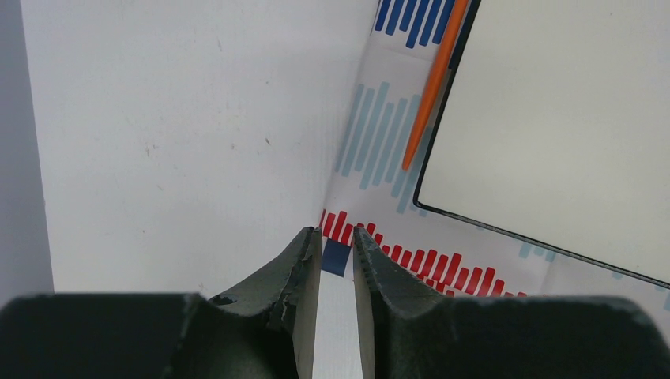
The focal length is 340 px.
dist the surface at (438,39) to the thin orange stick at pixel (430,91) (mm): 37
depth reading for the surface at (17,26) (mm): 376
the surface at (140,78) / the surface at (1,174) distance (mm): 239
